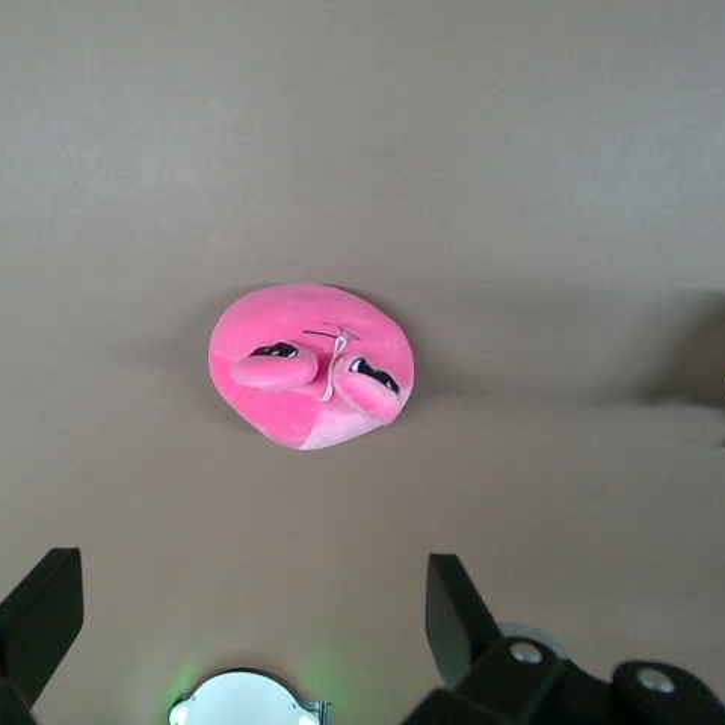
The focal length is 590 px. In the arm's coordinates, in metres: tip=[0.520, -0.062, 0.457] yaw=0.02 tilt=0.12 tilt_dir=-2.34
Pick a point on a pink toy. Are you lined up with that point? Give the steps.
Pink toy: at (311, 363)
Going straight down, the gripper lands at: (310, 386)
Offset right in the image ≈ 0.002 m
Offset up in the image ≈ 0.020 m
Image right, in the arm's axes = (cos(yaw), sin(yaw)) = (cos(0.02), sin(0.02)) = (1.000, 0.020)
Image up, in the arm's axes = (-sin(yaw), cos(yaw)) = (-0.020, 1.000)
Move = offset right * image right + offset up * image up = 0.002 * (1.000, 0.020) + 0.020 * (-0.020, 1.000) = (0.002, 0.020) m
Target = tip + move = (0.520, -0.062) + (0.002, 0.020) = (0.522, -0.042) m
Distance to move = sqrt(0.002^2 + 0.020^2) = 0.02010 m
Lined up (within 0.02 m)? 0.02010 >= 0.02, so no
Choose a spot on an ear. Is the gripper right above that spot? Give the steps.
Ear: at (281, 366)
Going straight down, the gripper lands at: (310, 386)
Offset right in the image ≈ -0.019 m
Offset up in the image ≈ 0.019 m
Image right, in the arm's axes = (cos(yaw), sin(yaw)) = (cos(0.02), sin(0.02)) = (1.000, 0.020)
Image up, in the arm's axes = (-sin(yaw), cos(yaw)) = (-0.020, 1.000)
Move = offset right * image right + offset up * image up = -0.019 * (1.000, 0.020) + 0.019 * (-0.020, 1.000) = (-0.019, 0.019) m
Target = tip + move = (0.520, -0.062) + (-0.019, 0.019) = (0.501, -0.043) m
Distance to move = sqrt((-0.019)^2 + 0.019^2) = 0.027 m
Lined up (within 0.02 m)? 0.027 >= 0.02, so no
